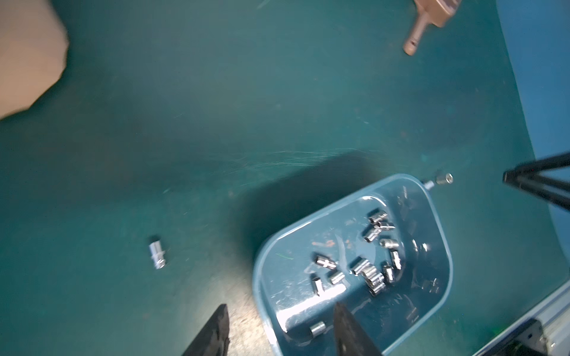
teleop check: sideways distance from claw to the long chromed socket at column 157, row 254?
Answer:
130 millimetres to the left
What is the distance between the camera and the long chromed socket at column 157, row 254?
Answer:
roughly 207 millimetres
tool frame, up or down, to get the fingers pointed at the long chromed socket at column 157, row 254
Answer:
down
